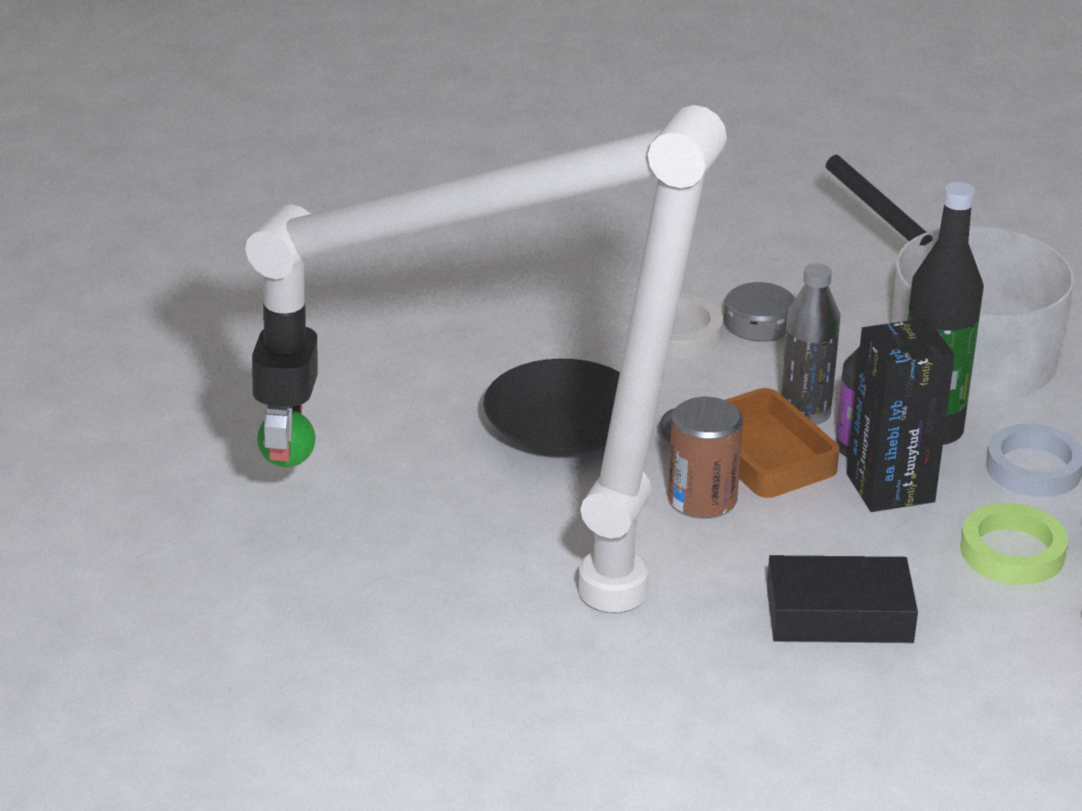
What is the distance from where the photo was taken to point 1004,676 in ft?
7.368

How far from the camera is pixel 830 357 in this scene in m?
2.549

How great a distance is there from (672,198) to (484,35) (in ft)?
4.666

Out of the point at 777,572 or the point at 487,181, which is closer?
the point at 487,181

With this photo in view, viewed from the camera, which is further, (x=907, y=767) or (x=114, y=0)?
(x=114, y=0)

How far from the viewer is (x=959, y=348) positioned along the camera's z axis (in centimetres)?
249.3

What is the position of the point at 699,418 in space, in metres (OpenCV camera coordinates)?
(0.164, 0.014, 2.407)

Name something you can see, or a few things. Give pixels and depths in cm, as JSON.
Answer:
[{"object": "can", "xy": [704, 457], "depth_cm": 239.9}, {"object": "bowl", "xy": [554, 405], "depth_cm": 261.3}]

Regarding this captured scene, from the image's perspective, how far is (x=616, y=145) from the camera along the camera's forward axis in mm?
2055

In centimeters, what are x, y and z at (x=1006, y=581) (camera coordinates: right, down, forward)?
(47.2, 17.9, 236.3)

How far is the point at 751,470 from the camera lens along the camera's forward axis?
2478 millimetres

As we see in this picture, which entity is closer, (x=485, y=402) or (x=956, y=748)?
(x=956, y=748)

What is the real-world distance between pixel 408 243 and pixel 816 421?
0.612 metres

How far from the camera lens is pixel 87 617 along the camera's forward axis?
2304 millimetres

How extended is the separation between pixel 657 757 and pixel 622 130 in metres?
1.236

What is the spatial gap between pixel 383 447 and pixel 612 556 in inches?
14.47

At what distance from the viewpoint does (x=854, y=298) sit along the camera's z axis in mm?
2814

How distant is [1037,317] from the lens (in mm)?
2580
